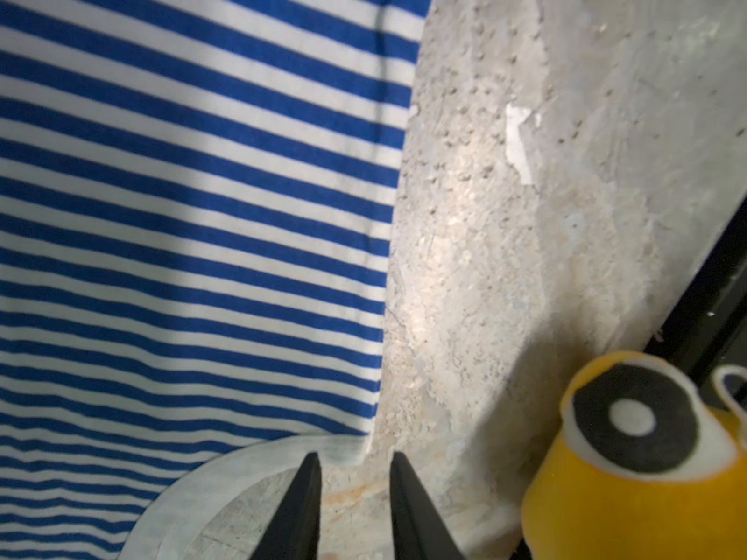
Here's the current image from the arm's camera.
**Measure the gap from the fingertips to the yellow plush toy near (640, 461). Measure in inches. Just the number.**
3.4

